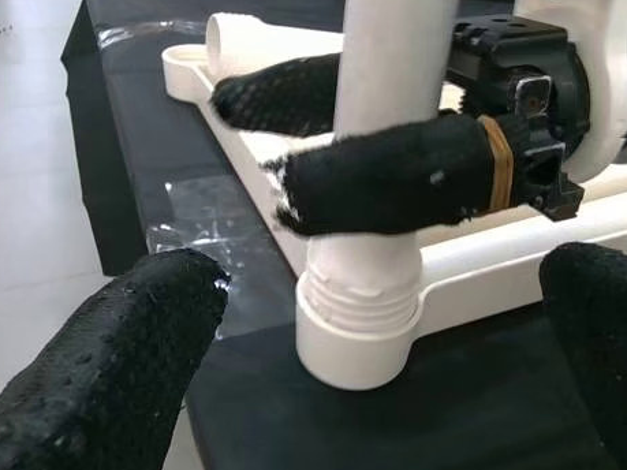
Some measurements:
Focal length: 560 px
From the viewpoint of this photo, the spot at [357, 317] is 23.1 cm away.
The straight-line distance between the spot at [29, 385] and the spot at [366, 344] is 18.4 cm.
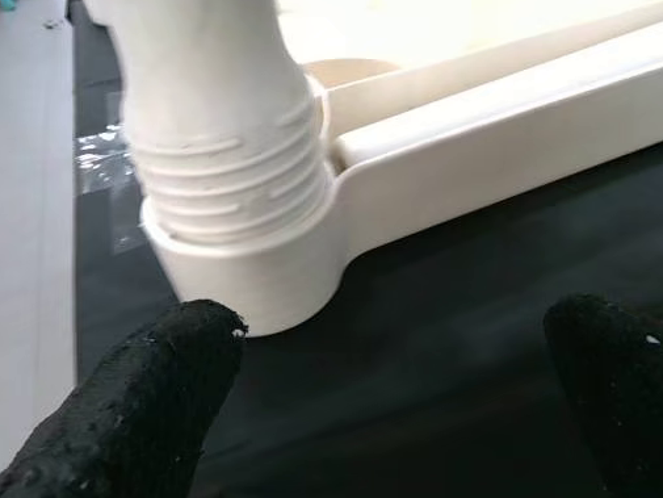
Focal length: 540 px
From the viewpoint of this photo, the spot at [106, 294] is 20.3 cm away.
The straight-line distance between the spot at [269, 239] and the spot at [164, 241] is 3.3 cm.
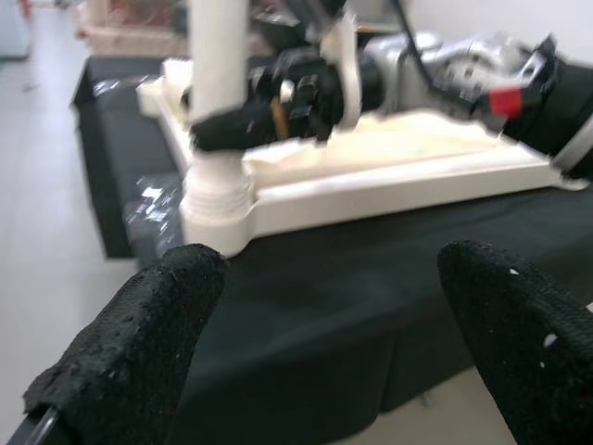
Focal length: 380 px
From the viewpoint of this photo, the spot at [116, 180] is 40.2 cm away.
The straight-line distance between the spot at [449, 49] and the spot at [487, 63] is 2.7 cm.
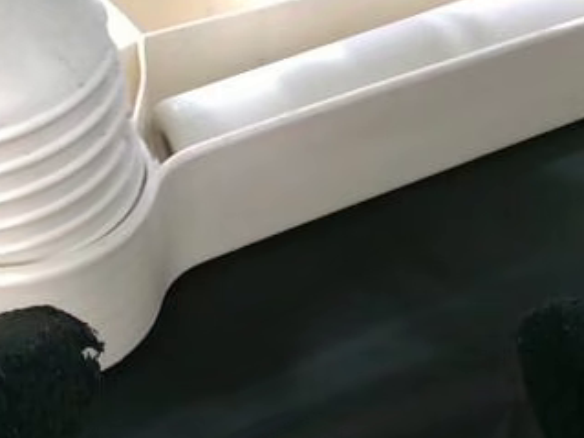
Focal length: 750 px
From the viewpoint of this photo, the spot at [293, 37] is 23.4 cm away.
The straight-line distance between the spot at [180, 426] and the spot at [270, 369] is 2.7 cm.
